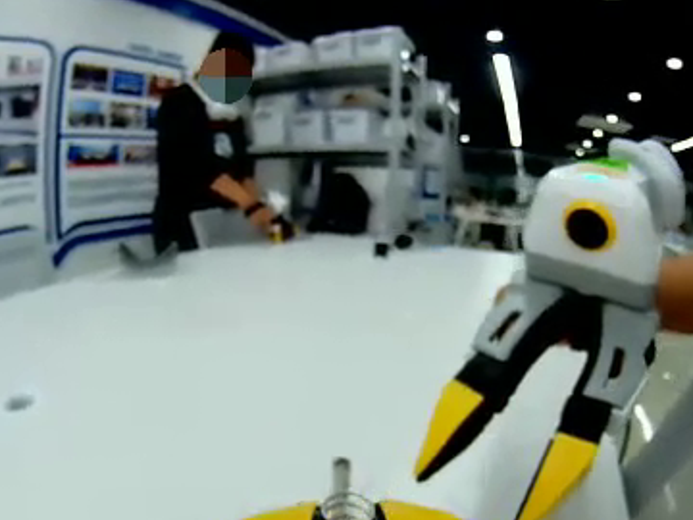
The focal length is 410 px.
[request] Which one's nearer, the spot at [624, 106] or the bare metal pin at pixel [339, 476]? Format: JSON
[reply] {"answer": "bare metal pin at pixel [339, 476]"}
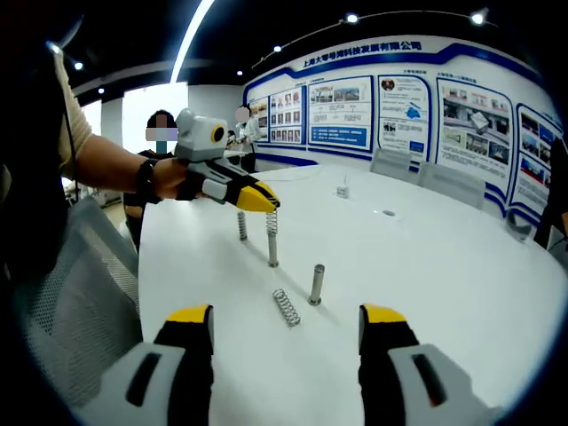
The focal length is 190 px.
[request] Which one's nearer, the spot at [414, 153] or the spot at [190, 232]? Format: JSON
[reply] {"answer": "spot at [190, 232]"}
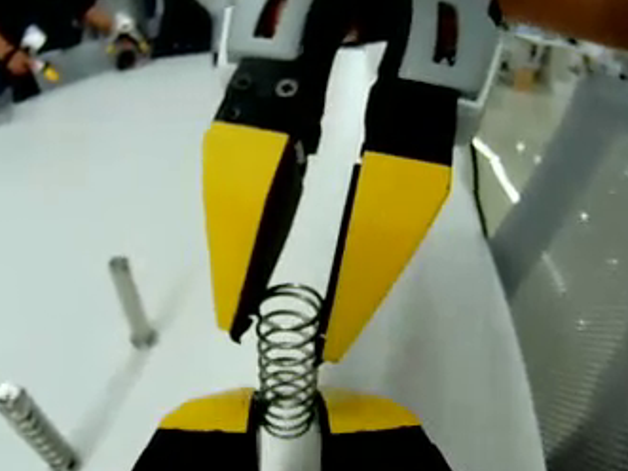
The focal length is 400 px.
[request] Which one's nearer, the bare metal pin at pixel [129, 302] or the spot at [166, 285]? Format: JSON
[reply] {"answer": "bare metal pin at pixel [129, 302]"}
